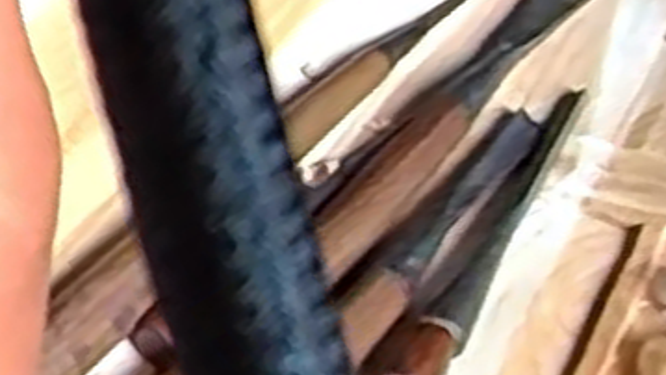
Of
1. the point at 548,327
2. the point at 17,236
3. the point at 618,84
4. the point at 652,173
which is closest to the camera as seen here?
the point at 17,236

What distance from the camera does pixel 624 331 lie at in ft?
1.13

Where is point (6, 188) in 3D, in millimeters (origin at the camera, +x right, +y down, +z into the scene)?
(-60, 0, 244)

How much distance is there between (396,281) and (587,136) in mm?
103

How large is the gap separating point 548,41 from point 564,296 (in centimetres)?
12.0

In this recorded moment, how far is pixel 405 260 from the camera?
0.34m

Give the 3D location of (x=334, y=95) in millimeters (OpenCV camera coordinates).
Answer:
(1, -27, 402)

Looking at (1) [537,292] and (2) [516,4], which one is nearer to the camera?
(1) [537,292]

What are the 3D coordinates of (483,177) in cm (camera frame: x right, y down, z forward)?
(4.2, -0.3, 38.4)

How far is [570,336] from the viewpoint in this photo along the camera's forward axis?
34.5cm

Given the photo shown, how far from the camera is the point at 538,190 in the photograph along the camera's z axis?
39.0 cm

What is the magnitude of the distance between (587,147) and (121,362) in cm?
15.8

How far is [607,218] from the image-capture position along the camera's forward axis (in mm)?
380

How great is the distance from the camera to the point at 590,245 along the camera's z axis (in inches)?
14.58

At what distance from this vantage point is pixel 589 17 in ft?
1.53

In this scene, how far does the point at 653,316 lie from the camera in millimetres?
350

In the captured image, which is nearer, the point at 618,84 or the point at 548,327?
the point at 548,327

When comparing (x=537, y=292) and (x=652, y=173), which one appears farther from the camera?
(x=652, y=173)

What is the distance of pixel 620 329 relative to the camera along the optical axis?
34.4cm

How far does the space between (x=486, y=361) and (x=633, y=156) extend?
0.314ft

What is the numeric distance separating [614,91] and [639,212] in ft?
0.20

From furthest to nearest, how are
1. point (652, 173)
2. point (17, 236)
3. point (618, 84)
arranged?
point (618, 84) → point (652, 173) → point (17, 236)

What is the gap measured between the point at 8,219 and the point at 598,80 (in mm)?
238
